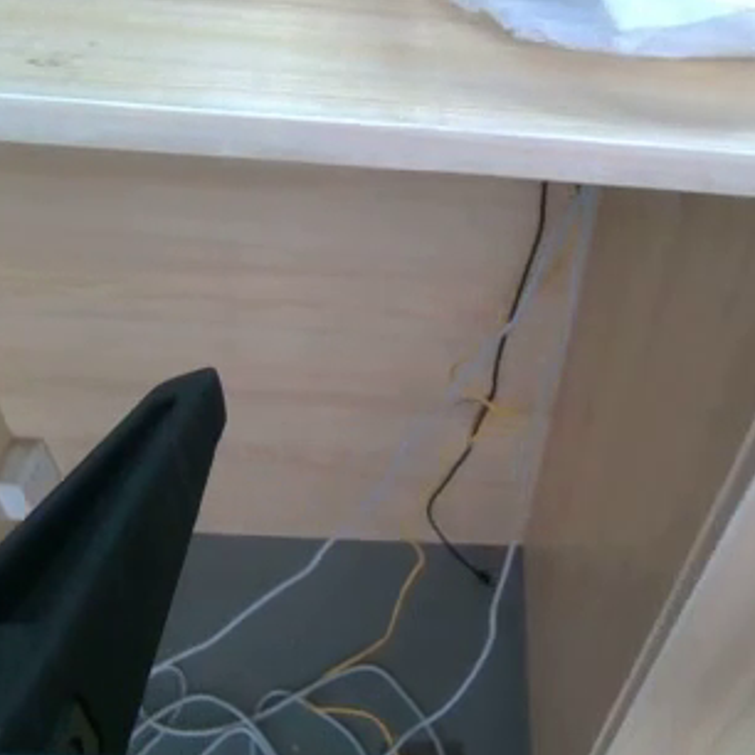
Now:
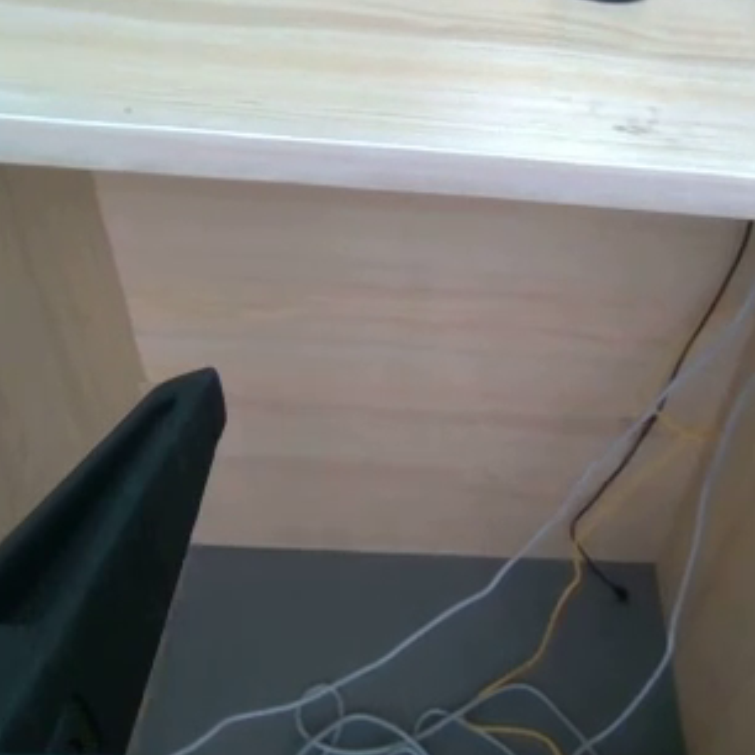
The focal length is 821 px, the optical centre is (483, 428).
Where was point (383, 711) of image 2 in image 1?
[225, 692]
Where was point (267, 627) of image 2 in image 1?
hidden
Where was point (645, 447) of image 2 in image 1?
[485, 427]
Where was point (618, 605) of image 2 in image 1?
[481, 588]
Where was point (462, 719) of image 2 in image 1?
[303, 699]
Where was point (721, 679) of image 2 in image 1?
[546, 660]
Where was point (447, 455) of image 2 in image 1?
[288, 434]
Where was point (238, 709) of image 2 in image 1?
hidden
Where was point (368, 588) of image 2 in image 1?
[226, 568]
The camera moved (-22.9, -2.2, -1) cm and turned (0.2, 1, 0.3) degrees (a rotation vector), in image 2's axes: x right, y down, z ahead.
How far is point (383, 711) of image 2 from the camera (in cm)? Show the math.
Same point in image 1: (225, 692)
Lens distortion: small
Without the rotation = (225, 692) rotated by (-0.2, -1, -0.3) degrees = (210, 698)
Disparity in x = 210 - 383 = -173 px
Pixels from centre = 210 - 483 = -273 px
Depth = (focal length × move right - pixels from centre × move ahead) / disparity = (821 × (-22.9) - (-273) × (-1)) / (-173) = (-18800.9 - 273) / (-173) = -19073.9 / (-173) = 110.3 cm
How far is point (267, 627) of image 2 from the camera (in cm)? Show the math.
Same point in image 1: hidden, so can't triangulate
Depth ≈ 115.5 cm
